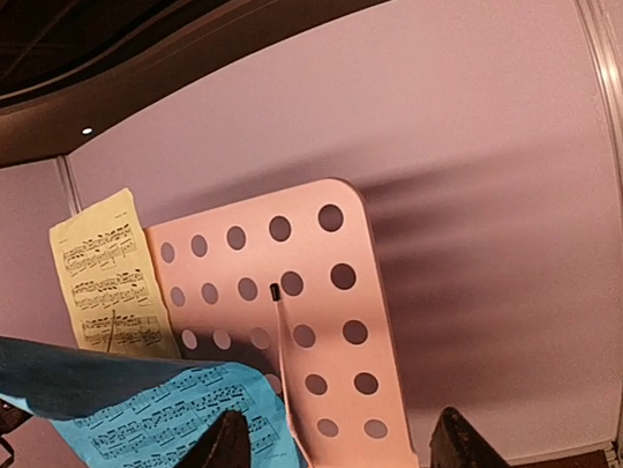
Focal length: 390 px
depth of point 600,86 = 45.5 cm.
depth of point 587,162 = 50.3 cm.
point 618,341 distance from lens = 54.9 cm.
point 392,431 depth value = 27.7 cm.
